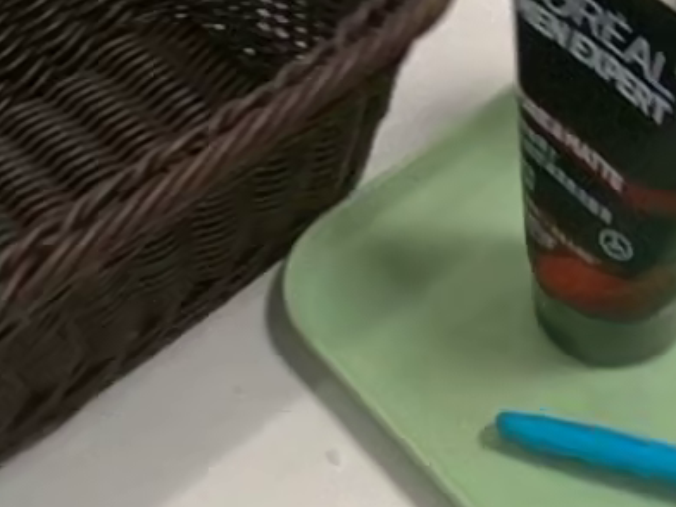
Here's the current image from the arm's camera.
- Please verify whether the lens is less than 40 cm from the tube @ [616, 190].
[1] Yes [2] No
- [1]
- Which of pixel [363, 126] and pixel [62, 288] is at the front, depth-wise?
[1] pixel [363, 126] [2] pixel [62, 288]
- [2]
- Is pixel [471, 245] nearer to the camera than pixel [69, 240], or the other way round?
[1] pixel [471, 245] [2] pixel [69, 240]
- [2]
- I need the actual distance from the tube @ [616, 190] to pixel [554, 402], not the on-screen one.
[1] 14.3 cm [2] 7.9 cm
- [2]
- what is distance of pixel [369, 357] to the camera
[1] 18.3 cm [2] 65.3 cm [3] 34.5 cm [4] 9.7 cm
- [3]
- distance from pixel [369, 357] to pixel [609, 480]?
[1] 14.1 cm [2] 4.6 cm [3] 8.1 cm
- [3]
